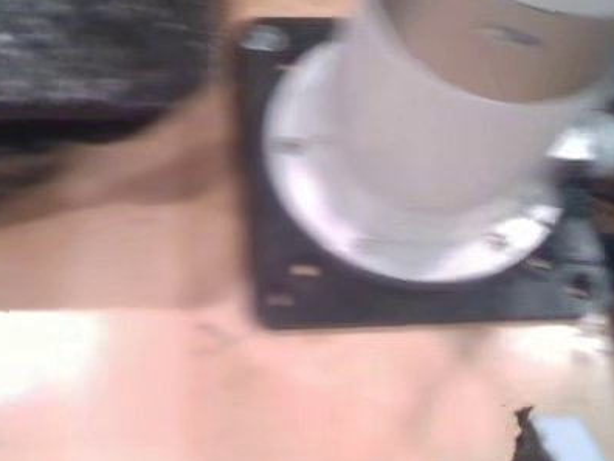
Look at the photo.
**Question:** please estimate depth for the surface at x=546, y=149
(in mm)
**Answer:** 323 millimetres

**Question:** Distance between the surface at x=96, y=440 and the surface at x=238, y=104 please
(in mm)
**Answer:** 150 millimetres

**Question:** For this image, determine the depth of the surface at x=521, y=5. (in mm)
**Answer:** 244 millimetres

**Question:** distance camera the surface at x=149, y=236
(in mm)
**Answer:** 375 millimetres

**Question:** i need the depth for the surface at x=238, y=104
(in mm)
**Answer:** 403 millimetres

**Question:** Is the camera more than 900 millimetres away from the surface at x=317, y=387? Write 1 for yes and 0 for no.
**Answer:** 0

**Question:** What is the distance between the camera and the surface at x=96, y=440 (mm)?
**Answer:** 340 millimetres

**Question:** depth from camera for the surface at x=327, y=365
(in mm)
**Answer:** 365 millimetres

